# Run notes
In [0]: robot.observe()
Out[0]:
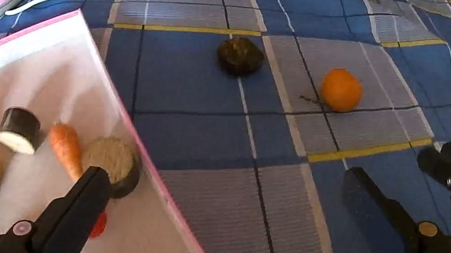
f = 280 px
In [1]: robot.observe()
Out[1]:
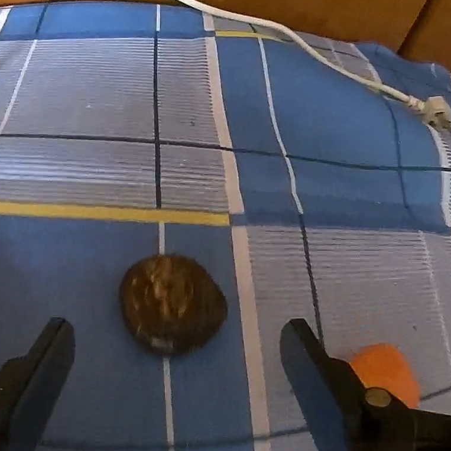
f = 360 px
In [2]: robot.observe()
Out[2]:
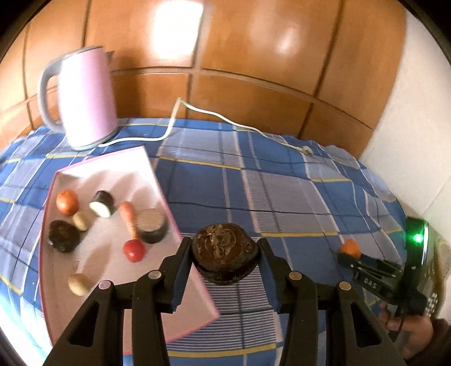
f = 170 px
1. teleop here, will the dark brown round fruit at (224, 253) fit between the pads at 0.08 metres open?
yes
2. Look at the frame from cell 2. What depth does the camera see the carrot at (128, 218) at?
Roughly 0.193 metres.
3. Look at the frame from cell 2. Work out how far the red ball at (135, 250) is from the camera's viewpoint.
It's roughly 0.161 metres from the lens.
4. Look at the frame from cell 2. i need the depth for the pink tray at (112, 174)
About 0.260 metres from the camera.
